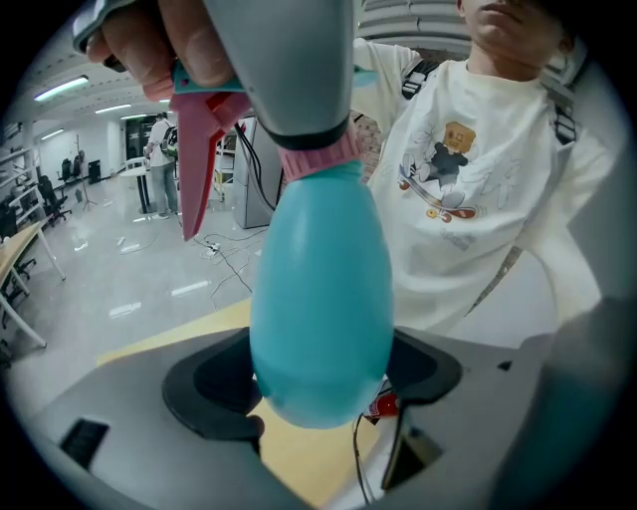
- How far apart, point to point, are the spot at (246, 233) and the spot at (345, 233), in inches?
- Roughly 98.1 in in a straight line.
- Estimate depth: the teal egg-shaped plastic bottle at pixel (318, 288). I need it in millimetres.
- It's about 50 mm away.
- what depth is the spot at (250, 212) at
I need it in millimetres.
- Around 2203 mm.
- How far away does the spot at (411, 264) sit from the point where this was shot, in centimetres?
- The spot at (411, 264) sits about 18.0 cm away.
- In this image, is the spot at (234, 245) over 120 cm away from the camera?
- Yep
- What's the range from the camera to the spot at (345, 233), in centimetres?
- Roughly 5.1 cm from the viewpoint.
